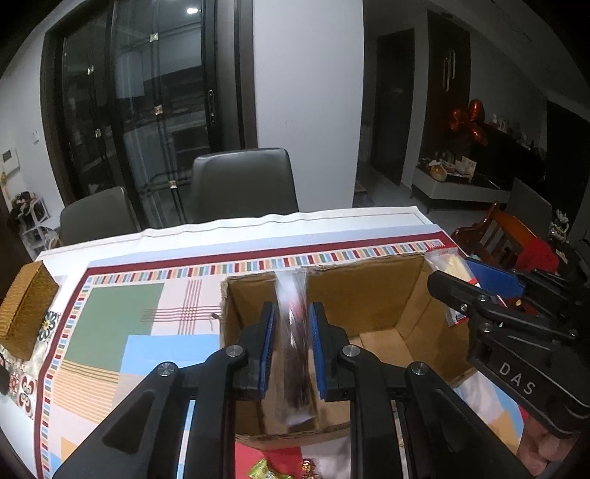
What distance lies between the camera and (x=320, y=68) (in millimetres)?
899

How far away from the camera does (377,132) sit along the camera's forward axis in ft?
9.39

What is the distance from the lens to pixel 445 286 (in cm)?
11.5

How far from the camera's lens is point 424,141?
1.92 metres

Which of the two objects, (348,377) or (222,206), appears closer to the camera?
(348,377)

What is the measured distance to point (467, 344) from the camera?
16.9 centimetres

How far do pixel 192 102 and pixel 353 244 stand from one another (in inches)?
47.63

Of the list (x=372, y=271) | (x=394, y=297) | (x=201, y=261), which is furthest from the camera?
(x=201, y=261)

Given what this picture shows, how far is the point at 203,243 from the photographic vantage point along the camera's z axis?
50.0 cm

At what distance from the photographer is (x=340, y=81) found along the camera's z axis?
3.125 feet

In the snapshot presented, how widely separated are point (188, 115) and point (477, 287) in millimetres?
1440

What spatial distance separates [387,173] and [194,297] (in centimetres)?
310.3

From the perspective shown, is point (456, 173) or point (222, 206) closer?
point (222, 206)

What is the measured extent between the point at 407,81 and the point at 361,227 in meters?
2.60

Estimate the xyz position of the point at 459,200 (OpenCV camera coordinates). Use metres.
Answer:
(1.827, -0.546, 1.944)

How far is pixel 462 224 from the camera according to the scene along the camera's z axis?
6.116 feet

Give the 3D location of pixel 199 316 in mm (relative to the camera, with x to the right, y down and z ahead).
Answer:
(-154, 110, 343)

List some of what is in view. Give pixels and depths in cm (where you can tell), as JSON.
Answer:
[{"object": "bar", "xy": [293, 332]}, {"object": "box", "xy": [387, 295], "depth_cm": 26.3}, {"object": "desk", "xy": [111, 321], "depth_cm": 31.6}]
